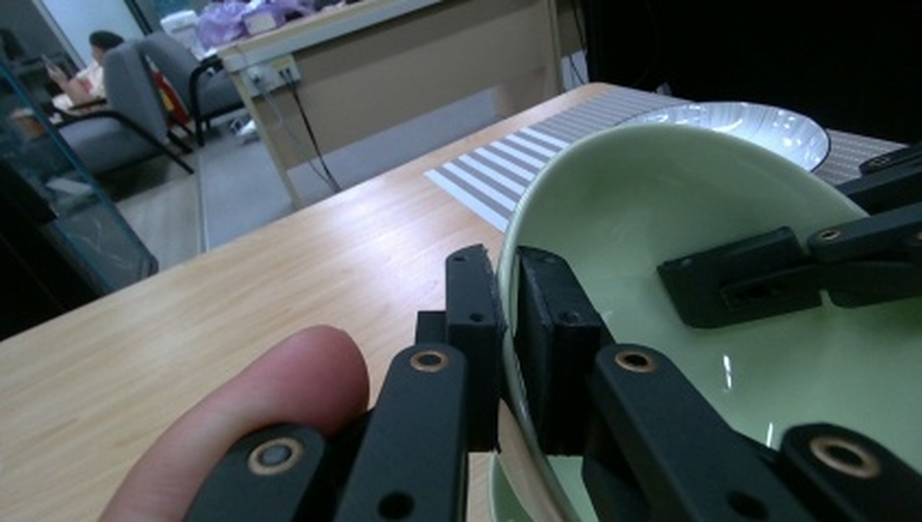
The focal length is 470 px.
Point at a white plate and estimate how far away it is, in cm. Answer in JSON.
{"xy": [773, 127], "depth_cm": 41.9}
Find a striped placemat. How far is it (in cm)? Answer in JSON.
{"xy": [488, 177], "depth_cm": 51.4}
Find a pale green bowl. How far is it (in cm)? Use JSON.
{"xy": [655, 192], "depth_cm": 14.6}
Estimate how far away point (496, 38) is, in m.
1.724
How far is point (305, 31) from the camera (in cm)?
141.9
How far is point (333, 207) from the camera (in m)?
0.546
